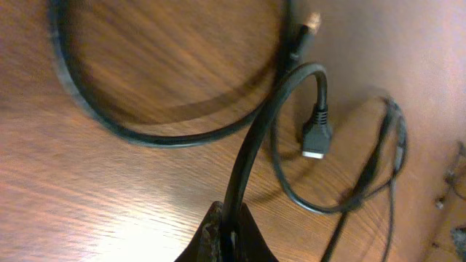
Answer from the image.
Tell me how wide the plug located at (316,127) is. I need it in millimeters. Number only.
22
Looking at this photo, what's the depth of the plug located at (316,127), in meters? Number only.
0.177
